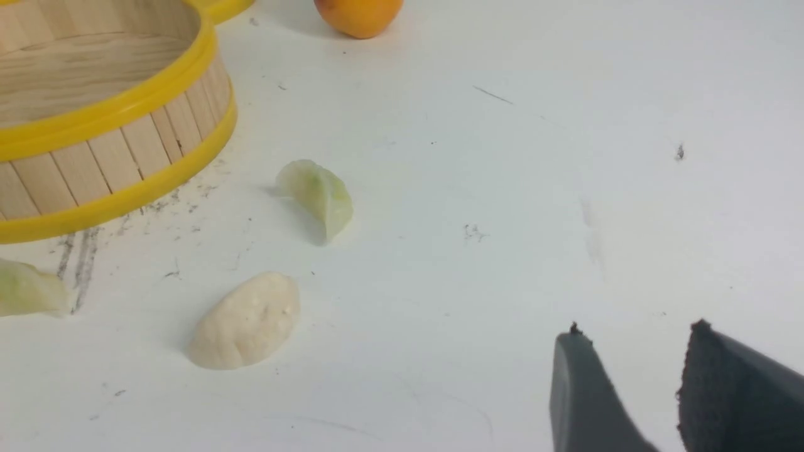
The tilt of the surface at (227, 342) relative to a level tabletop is 64 degrees.
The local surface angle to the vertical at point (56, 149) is 3 degrees.
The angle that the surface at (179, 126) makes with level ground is 86 degrees.
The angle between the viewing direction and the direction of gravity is 48 degrees.
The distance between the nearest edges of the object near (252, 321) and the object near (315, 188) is 0.046 m.
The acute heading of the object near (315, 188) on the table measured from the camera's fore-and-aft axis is 36 degrees.
